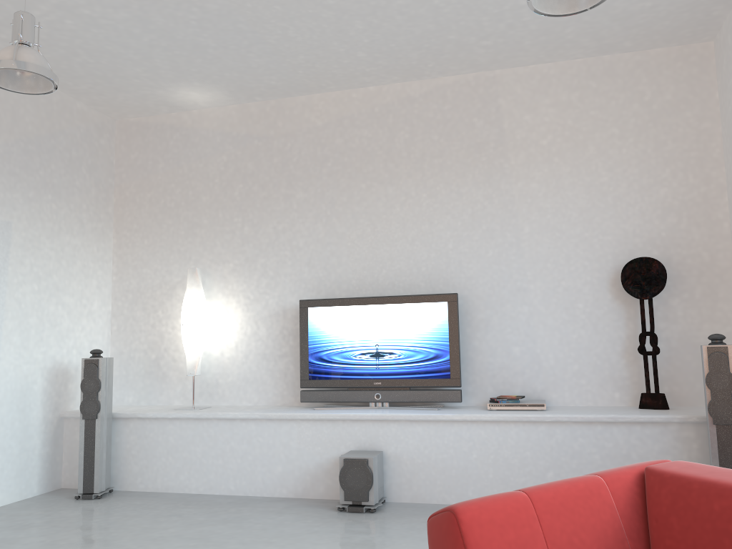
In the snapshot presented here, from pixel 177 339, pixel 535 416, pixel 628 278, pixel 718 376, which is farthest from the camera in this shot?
pixel 177 339

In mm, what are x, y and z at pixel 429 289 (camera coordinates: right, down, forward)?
(541, 125, 5421)

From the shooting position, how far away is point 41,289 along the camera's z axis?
211 inches

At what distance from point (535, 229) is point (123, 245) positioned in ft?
12.9

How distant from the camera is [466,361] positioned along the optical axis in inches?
208

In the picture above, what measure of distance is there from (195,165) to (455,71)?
2616mm

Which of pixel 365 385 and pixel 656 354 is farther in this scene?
pixel 365 385

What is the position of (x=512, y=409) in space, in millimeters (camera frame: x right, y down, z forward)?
(1100, 1014, 4771)

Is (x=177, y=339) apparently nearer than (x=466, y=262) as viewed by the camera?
No

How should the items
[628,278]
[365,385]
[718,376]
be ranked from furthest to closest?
[365,385]
[628,278]
[718,376]

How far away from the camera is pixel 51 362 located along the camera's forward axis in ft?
17.8

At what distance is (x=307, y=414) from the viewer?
4.91m

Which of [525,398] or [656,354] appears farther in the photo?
[525,398]

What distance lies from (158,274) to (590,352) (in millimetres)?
4000

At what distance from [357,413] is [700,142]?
341 cm

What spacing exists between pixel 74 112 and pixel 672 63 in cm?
522

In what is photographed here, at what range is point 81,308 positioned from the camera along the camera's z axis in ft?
19.1

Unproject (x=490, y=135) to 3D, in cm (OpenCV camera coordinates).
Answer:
(107, -119, 542)

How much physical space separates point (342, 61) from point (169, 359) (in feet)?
10.4

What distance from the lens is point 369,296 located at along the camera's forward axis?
5.56 m

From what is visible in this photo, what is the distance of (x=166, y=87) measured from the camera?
18.6ft

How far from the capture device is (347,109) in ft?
19.0

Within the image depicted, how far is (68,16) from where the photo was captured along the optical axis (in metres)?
4.45
